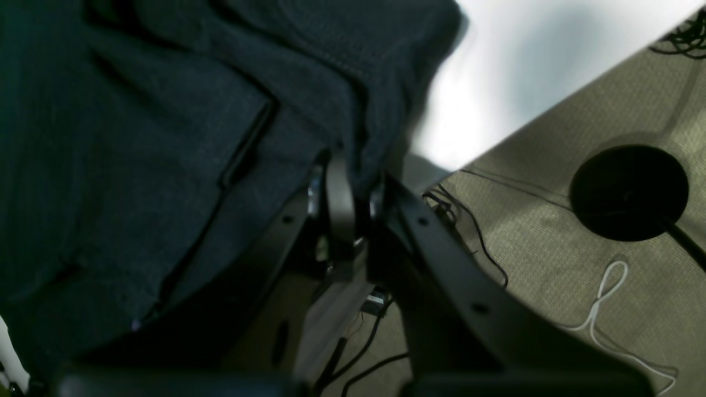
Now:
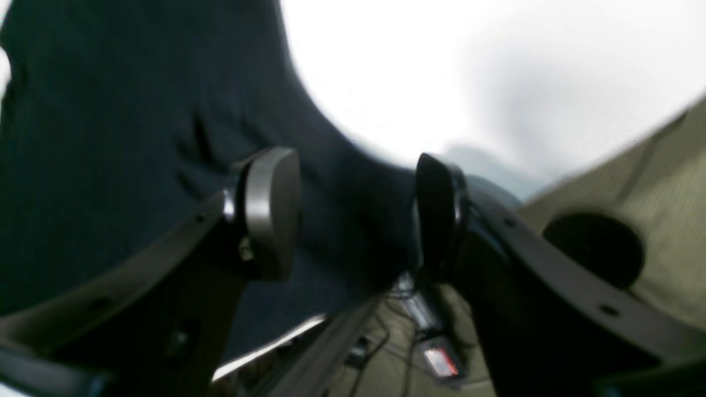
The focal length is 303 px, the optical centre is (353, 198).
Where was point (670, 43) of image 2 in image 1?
out of view
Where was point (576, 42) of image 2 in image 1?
out of view
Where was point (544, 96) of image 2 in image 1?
out of view
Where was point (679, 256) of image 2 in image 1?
out of view
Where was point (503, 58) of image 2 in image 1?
out of view
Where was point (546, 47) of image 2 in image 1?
out of view
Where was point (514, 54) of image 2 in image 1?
out of view
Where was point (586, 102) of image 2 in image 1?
out of view
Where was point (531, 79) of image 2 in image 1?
out of view
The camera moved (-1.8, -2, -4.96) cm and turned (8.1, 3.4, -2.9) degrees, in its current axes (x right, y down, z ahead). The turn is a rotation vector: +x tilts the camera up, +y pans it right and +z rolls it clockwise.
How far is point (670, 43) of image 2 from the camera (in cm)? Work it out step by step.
Same point in image 1: out of view, so can't triangulate
Depth ~ 11.3 cm
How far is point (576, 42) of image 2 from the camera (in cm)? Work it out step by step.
Same point in image 1: out of view, so can't triangulate
Depth ~ 12.4 cm
